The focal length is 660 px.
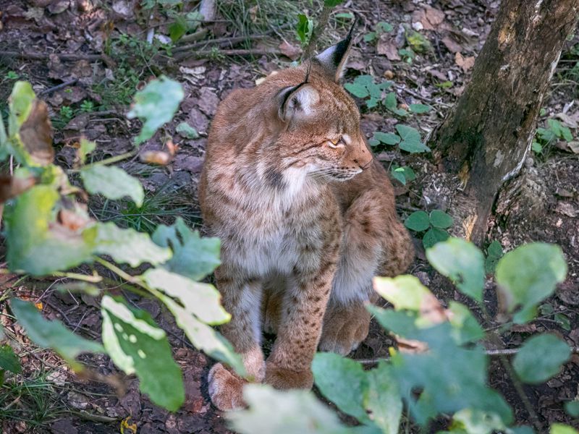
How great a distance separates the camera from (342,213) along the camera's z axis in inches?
163

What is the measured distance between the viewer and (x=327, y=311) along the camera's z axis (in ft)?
14.7

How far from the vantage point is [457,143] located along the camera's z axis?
15.3 feet

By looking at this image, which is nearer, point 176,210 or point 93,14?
point 176,210

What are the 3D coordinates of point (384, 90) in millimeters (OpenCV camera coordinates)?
(885, -1181, 6145)

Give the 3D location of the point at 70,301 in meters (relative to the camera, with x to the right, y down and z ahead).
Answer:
(-1.32, 0.51, 3.97)

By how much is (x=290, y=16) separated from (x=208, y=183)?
3208 millimetres

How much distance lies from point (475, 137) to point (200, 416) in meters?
2.59

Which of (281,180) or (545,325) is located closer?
(281,180)

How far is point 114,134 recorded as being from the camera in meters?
5.14

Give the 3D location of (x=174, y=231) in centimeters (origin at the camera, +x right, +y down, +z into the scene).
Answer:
(-26, 3, 151)

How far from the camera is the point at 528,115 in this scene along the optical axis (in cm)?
441

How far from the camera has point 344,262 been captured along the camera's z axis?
4309mm

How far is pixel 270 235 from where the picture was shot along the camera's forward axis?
12.0 feet

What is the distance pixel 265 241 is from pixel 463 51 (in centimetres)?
399

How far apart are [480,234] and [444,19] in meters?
3.01

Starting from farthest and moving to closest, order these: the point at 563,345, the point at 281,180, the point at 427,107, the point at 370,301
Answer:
1. the point at 427,107
2. the point at 370,301
3. the point at 281,180
4. the point at 563,345

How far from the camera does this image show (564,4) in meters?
3.97

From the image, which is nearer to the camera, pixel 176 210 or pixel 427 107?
pixel 176 210

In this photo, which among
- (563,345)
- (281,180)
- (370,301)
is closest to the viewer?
(563,345)

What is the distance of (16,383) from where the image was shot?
11.1 ft

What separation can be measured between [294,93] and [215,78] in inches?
112

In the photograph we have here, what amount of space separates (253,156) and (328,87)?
55cm
